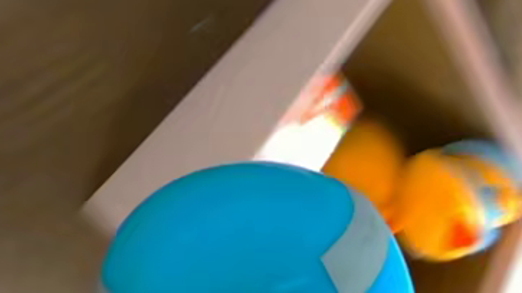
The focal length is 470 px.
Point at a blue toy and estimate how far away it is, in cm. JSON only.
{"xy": [256, 282], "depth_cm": 6.2}
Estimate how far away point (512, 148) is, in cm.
29.0
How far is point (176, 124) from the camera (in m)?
0.241
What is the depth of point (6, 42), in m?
0.210
